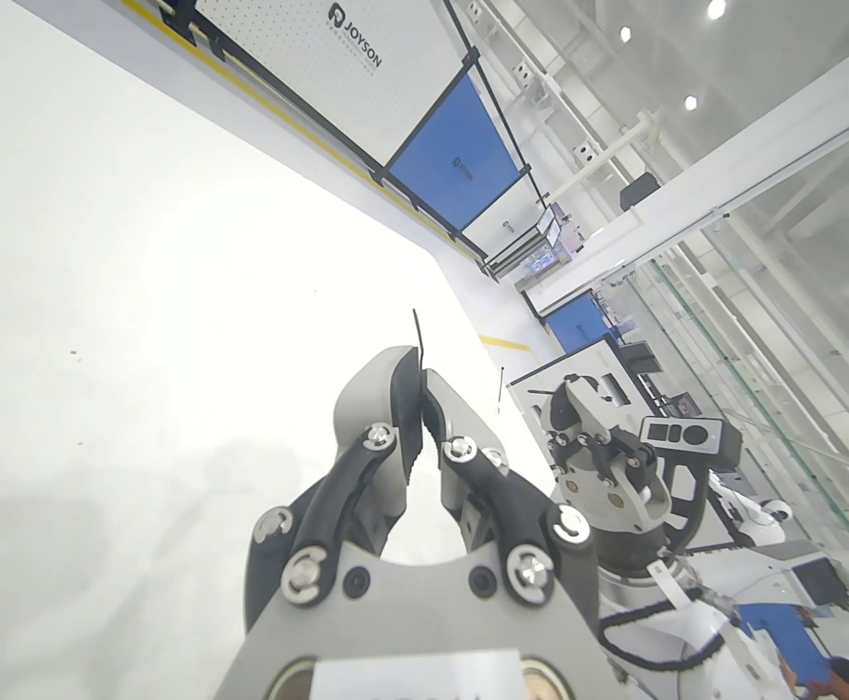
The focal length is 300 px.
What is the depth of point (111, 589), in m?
0.13
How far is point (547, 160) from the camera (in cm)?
414.0
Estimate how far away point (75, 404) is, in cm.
14.7
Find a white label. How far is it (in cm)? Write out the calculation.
Position in the image: (464, 674)
Endpoints: (314, 674), (522, 674)
Apparent size = 522 - 314 = 208 px
Real size: about 3.4 cm
Depth = focal length * real size / apparent size = 300 * 3.4 / 208 = 4.9 cm
